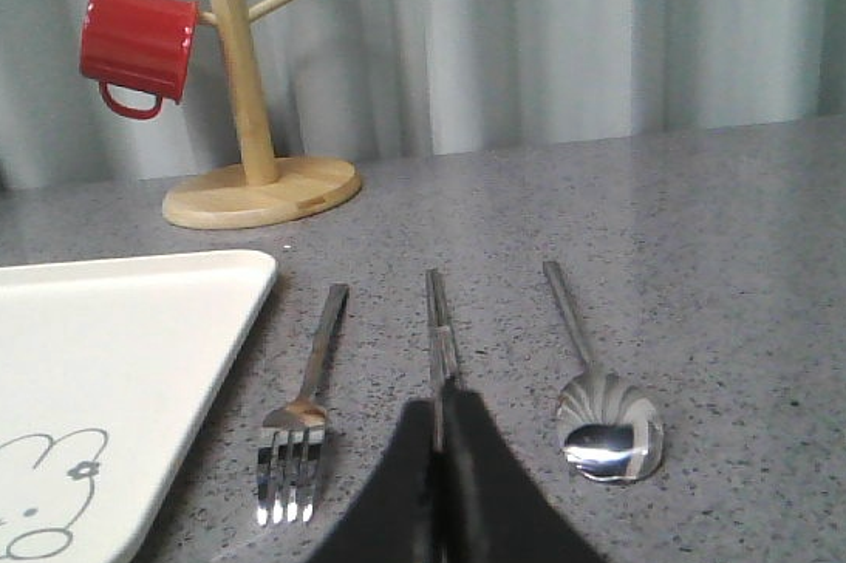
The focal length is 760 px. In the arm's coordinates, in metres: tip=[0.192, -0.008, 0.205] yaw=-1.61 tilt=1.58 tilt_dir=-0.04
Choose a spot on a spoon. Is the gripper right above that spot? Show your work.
Spoon: at (599, 409)
Where the gripper would land: below the image
Gap right in the image ≈ 0.047 m
Gap up in the image ≈ 0.142 m
Image right, in the arm's axes = (cos(yaw), sin(yaw)) = (cos(-1.61), sin(-1.61)) = (-0.039, -0.999)
Image up, in the arm's axes = (-sin(yaw), cos(yaw)) = (0.999, -0.039)
Move = gap right * image right + gap up * image up = 0.047 * (-0.039, -0.999) + 0.142 * (0.999, -0.039) = (0.140, -0.052) m
New position = tip + move = (0.192, -0.008) + (0.140, -0.052) = (0.332, -0.060) m
Length of the move = sqrt(0.140^2 + (-0.052)^2) = 0.149 m
Lined up (within 0.02 m)? 0.149 >= 0.02, so no
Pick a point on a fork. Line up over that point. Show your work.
Fork: at (307, 402)
Where the gripper would land: below the image
Gap right in the image ≈ -0.061 m
Gap up in the image ≈ 0.150 m
Image right, in the arm's axes = (cos(yaw), sin(yaw)) = (cos(-1.61), sin(-1.61)) = (-0.039, -0.999)
Image up, in the arm's axes = (-sin(yaw), cos(yaw)) = (0.999, -0.039)
Move = gap right * image right + gap up * image up = -0.061 * (-0.039, -0.999) + 0.150 * (0.999, -0.039) = (0.152, 0.055) m
New position = tip + move = (0.192, -0.008) + (0.152, 0.055) = (0.344, 0.047) m
Length of the move = sqrt(0.152^2 + 0.055^2) = 0.162 m
Already lined up (within 0.02 m)? 0.162 >= 0.02, so no
